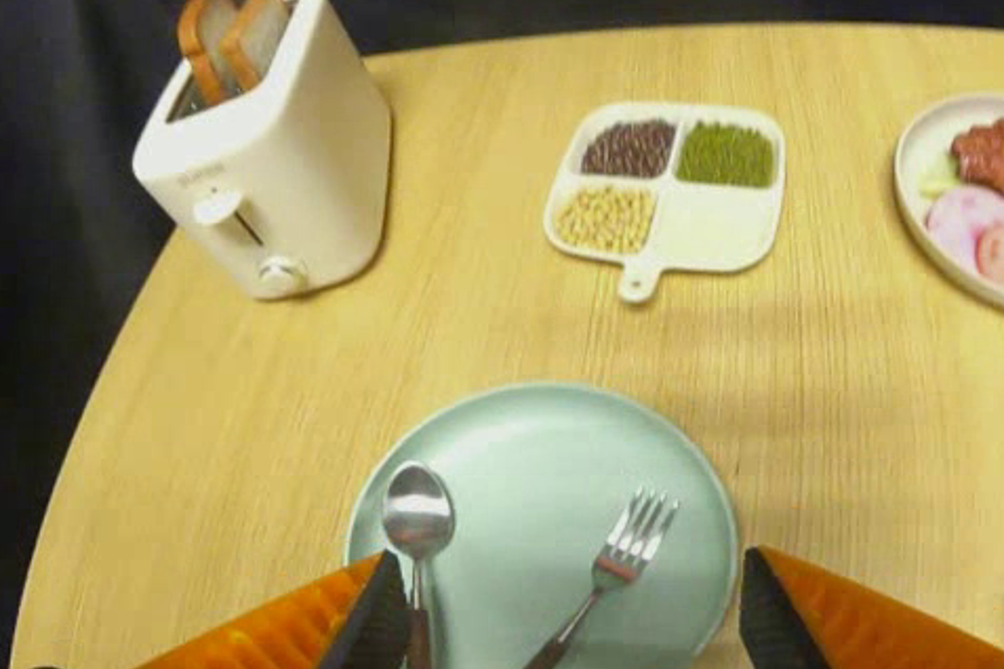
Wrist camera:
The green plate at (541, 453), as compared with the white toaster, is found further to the right in the image.
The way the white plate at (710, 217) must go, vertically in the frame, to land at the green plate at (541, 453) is down.
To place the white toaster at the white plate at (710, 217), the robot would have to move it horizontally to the right in the image.
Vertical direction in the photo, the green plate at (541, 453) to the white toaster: up.
